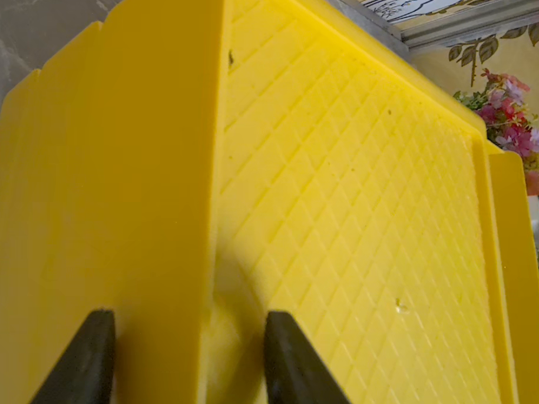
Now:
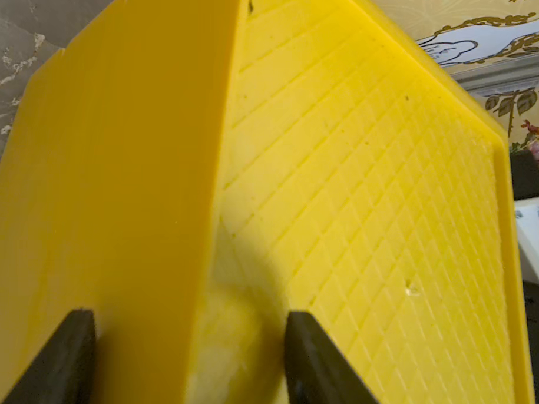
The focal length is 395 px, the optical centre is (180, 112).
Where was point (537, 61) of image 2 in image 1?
[497, 7]
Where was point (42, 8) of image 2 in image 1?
out of view
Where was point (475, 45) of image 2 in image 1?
out of view
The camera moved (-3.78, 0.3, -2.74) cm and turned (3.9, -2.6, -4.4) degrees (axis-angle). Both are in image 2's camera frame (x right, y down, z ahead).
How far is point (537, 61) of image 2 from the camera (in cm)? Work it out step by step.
Same point in image 1: (497, 7)
Lens distortion: small, but non-square pixels can throw off triangulation
Estimated depth: about 66.1 cm
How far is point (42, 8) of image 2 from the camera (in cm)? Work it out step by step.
Same point in image 1: out of view, so can't triangulate
Estimated depth: about 29.8 cm
